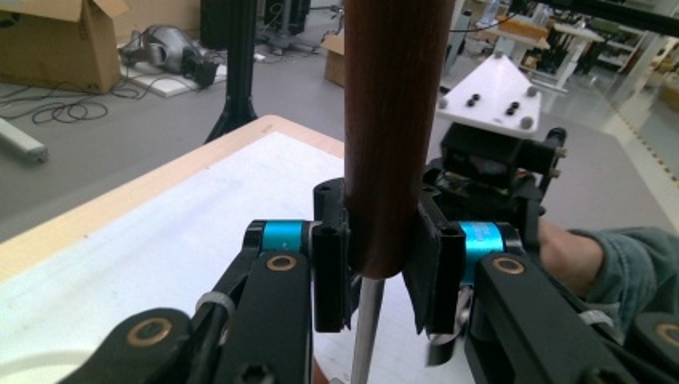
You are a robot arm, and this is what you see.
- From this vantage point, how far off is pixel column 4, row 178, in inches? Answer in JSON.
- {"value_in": 51.2}
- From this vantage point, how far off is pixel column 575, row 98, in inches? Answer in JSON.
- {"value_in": 182.1}
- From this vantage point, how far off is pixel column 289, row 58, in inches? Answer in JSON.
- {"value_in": 131.0}
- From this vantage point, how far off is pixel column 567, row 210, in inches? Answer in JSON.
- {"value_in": 81.9}
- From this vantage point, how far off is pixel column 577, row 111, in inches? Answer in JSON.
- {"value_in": 160.5}
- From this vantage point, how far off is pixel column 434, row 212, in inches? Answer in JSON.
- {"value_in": 3.5}
